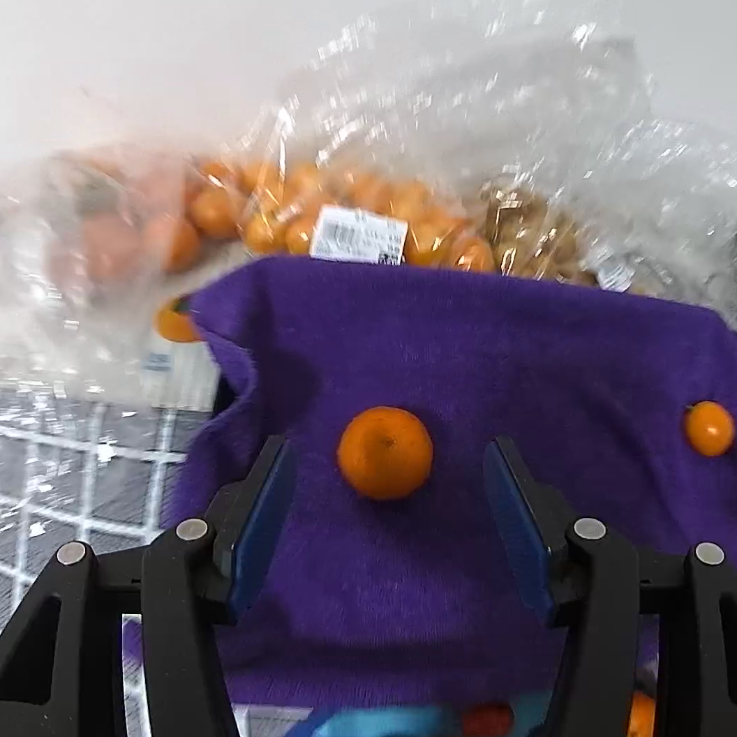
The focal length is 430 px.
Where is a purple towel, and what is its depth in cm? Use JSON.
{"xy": [383, 603], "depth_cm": 16.1}
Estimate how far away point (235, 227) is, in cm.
27.2
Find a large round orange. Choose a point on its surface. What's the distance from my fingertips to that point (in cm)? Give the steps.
Where the fingertips would meet: pixel (390, 448), depth ≈ 13.1 cm
Large round orange: pixel (383, 451), depth ≈ 17.4 cm
Ahead = object depth - fingertip depth = 17.4 - 13.1 = 4.3 cm
Right of the fingertips ≈ -0.3 cm
Down from the fingertips ≈ 1.3 cm
Straight-line distance = √(ahead² + right² + down²) = √(4.3² + (-0.3)² + 1.3²) = 4.5 cm
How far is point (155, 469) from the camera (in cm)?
17.9
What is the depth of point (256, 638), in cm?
13.8
